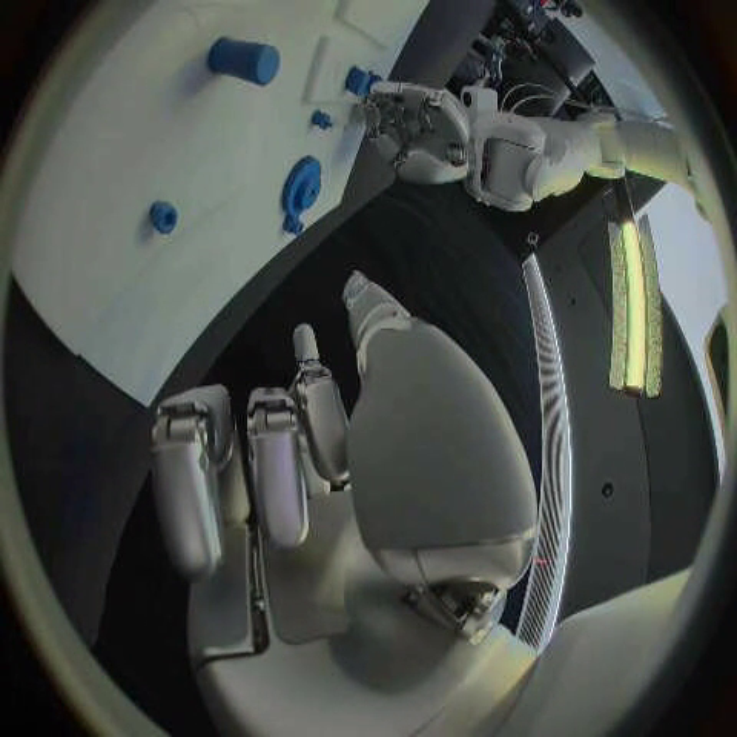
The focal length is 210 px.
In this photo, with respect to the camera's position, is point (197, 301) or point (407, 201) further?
point (407, 201)

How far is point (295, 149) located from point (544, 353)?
1.98 metres

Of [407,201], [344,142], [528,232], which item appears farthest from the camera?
[528,232]

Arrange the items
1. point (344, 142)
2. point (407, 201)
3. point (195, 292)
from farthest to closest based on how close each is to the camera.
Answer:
point (407, 201), point (344, 142), point (195, 292)

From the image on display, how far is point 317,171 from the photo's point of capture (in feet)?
0.63

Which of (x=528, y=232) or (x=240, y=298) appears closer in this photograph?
(x=240, y=298)

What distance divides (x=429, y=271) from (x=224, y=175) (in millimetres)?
1158

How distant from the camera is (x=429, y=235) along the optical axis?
1.23m

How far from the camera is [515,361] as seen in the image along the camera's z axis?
1212 mm

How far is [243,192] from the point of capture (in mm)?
133

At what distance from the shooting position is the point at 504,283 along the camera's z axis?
1521 millimetres

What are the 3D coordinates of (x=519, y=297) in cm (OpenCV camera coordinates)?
(149.0, -53.7, 159.4)

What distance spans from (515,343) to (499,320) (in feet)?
0.64

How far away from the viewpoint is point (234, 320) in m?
0.25

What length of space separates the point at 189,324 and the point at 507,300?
192.1 cm

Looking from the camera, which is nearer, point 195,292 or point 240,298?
point 195,292

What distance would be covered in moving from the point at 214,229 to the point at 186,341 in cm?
9.7

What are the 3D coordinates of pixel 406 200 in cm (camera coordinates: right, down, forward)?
(30.8, -95.8, 128.2)

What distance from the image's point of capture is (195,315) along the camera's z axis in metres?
0.16

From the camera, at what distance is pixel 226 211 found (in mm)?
129

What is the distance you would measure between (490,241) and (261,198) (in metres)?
2.25

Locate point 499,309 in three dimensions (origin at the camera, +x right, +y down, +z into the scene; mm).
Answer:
(1020, -348, 1327)

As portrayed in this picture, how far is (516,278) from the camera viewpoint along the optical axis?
67.43 inches
